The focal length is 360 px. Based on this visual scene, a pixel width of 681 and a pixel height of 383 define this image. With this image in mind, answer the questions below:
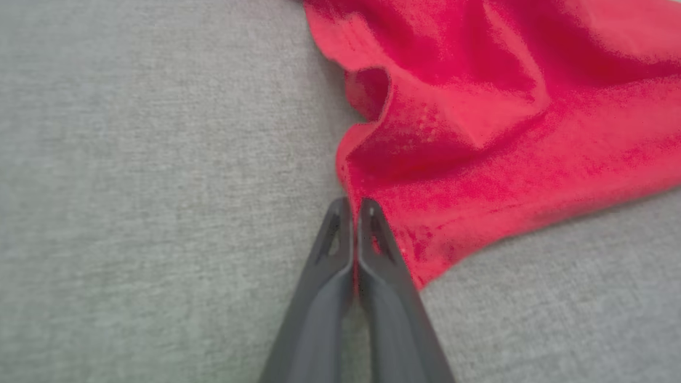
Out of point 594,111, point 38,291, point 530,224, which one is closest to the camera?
point 38,291

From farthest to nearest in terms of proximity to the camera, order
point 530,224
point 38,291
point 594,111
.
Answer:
point 594,111 > point 530,224 > point 38,291

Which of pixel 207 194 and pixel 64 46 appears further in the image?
pixel 64 46

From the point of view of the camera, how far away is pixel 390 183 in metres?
0.117

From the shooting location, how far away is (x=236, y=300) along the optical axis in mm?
94

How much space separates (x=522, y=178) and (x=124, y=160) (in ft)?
0.432

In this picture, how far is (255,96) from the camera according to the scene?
0.440ft

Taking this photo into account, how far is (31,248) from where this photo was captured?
0.096 metres

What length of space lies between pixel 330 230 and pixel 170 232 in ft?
0.151

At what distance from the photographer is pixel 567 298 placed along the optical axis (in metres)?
0.103

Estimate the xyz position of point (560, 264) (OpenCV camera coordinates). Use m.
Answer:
(0.070, 0.023, 0.109)

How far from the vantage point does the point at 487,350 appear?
0.093m

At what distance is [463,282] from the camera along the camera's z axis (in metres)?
0.103

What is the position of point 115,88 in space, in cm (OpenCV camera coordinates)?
(-8.0, -3.7, 13.0)

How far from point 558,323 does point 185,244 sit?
0.108 m

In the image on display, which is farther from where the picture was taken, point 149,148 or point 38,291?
point 149,148

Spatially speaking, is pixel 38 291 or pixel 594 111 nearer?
pixel 38 291

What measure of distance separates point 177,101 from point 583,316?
0.492 feet

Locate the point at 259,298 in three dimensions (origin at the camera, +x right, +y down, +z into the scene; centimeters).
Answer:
(-2.1, 2.8, 9.4)

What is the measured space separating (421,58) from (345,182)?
0.225ft

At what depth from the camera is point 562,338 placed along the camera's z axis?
3.81 inches

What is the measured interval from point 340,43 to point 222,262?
10.4 centimetres

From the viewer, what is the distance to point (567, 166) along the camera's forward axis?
127 millimetres
